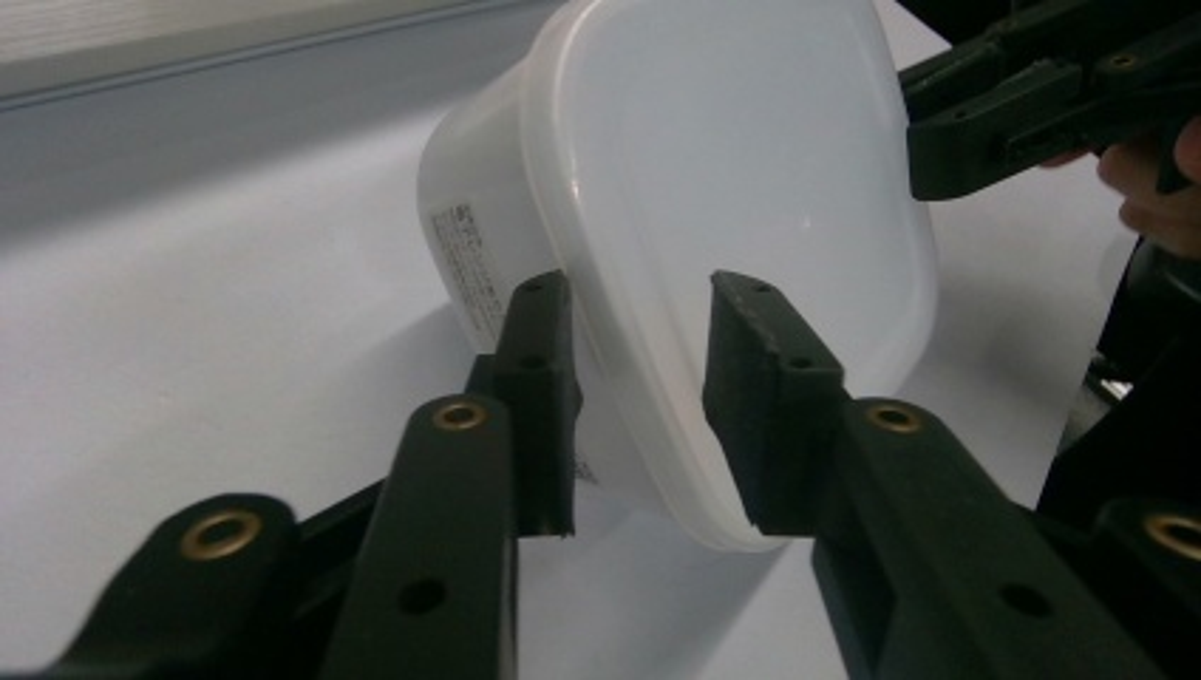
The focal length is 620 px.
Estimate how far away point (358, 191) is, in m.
0.199
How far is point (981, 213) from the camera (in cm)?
34.0
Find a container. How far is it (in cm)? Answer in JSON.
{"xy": [678, 151], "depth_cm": 12.3}
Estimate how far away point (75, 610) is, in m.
0.121
